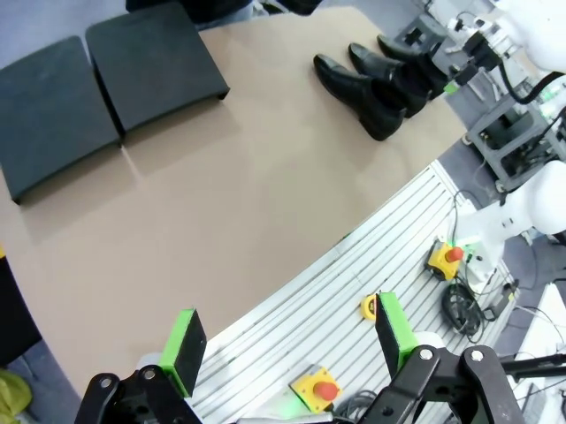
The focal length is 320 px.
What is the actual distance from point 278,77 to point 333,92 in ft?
0.45

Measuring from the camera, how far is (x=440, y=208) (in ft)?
3.01

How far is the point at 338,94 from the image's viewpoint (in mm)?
715

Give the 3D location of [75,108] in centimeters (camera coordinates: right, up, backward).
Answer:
(-34.5, 17.9, -43.3)

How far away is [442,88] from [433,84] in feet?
0.11

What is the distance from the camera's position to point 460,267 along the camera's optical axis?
84.0 cm

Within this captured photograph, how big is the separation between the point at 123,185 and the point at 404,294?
693 millimetres

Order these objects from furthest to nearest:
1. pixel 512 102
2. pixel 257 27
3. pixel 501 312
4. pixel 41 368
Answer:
pixel 512 102 > pixel 41 368 > pixel 501 312 > pixel 257 27

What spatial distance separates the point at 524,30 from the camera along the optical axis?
0.46 m

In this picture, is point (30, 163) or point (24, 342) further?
point (24, 342)

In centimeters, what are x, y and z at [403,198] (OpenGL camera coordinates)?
(34.1, 5.2, -87.7)

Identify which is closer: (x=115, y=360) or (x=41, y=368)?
(x=115, y=360)

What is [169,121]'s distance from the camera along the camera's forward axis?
57.3 cm

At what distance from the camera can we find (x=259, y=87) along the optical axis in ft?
2.20

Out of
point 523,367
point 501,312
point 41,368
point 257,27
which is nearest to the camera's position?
point 523,367

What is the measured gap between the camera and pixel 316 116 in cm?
69.6

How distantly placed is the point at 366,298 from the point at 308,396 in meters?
0.27

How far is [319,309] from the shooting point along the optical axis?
0.69m

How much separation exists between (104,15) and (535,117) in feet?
9.72

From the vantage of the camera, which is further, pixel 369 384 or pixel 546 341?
pixel 546 341

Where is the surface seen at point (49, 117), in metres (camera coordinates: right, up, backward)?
(-0.385, 0.163, -0.410)

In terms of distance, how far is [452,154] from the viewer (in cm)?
223.5

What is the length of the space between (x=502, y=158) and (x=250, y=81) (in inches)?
94.54
